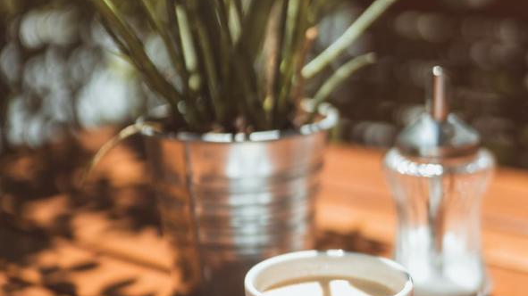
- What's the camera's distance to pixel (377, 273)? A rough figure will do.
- Pixel (377, 273) sits about 31 in away.
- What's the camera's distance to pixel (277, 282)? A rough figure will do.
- Pixel (277, 282) sits about 31 in away.
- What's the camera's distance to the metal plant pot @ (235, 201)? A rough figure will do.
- The metal plant pot @ (235, 201) sits about 35 in away.
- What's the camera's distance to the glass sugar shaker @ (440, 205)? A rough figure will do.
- The glass sugar shaker @ (440, 205) sits about 35 in away.
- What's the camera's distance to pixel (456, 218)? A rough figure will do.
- Pixel (456, 218) sits about 35 in away.
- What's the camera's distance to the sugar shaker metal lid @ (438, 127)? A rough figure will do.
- The sugar shaker metal lid @ (438, 127) sits about 35 in away.
